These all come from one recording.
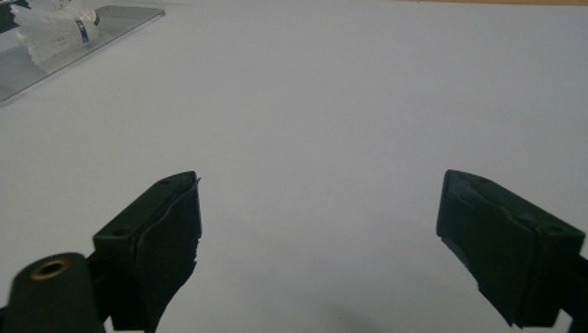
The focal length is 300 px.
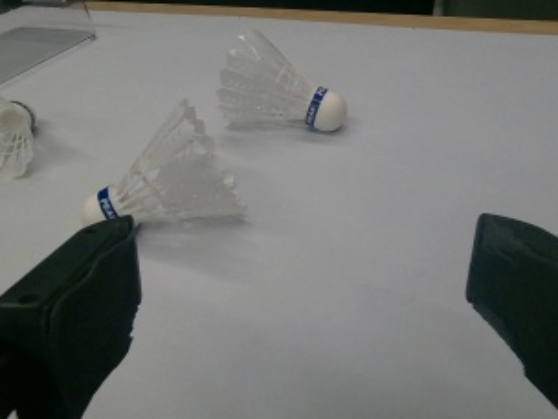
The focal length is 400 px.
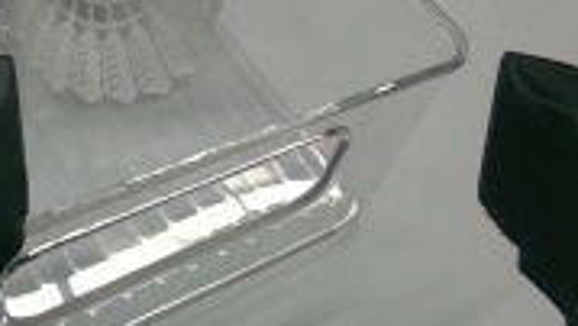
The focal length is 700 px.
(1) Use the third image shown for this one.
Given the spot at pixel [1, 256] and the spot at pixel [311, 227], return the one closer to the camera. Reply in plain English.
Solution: Pretty sure it's the spot at pixel [1, 256].
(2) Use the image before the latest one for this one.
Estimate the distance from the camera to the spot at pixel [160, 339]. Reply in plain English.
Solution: 6.4 in or so.
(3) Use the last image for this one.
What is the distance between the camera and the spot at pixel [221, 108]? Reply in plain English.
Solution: The spot at pixel [221, 108] sits about 9.7 in away.
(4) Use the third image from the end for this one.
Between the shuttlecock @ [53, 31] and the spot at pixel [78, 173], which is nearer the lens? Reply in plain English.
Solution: It looks like the spot at pixel [78, 173] is nearer.
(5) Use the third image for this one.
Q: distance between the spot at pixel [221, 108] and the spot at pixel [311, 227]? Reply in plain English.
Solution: 2.1 in
